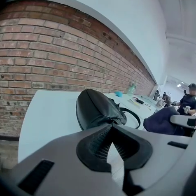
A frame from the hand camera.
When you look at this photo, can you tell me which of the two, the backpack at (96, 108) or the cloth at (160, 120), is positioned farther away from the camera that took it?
The backpack
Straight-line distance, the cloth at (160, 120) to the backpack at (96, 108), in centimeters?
About 24.6 centimeters
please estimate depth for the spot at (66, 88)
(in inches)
About 22.6 inches
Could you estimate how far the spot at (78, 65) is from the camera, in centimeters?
About 52.0 centimeters
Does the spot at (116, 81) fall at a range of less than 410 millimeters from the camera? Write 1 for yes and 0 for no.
0
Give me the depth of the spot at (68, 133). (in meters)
About 0.257 meters
